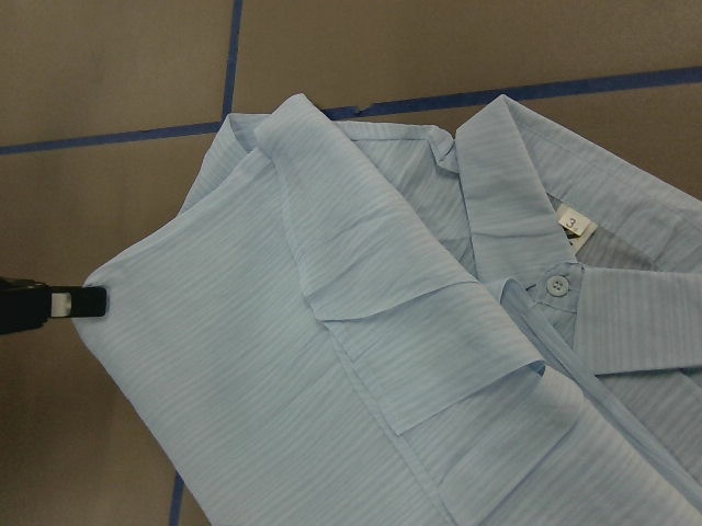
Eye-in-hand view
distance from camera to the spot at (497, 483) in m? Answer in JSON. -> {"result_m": 0.30}
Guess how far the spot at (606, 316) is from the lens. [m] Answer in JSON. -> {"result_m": 0.30}
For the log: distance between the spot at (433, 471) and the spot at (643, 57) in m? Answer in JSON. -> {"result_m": 0.29}
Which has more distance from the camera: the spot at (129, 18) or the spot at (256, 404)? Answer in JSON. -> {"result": "spot at (129, 18)"}
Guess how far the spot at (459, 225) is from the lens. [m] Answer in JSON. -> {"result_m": 0.34}
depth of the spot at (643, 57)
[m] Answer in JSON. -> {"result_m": 0.31}
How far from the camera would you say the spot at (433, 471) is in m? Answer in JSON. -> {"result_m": 0.32}
